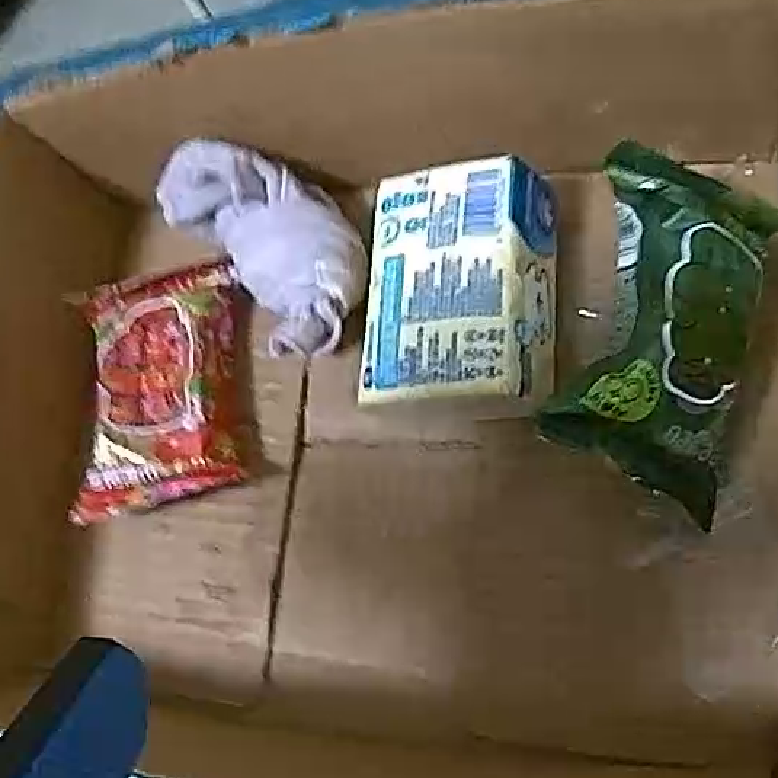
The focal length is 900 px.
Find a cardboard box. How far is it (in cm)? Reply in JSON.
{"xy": [435, 620], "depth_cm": 33.2}
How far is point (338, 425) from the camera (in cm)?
36.6
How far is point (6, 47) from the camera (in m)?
1.63
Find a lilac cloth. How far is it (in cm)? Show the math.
Location: (298, 259)
Endpoints: (233, 265), (322, 195)
Size in the image = √((322 - 233)² + (265 - 195)²) = 113 px
Physical size ≈ 4.7 cm
Depth = focal length × physical size / size in the image = 900 × 4.7 / 113 = 37.4 cm
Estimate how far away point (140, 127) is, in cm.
35.3
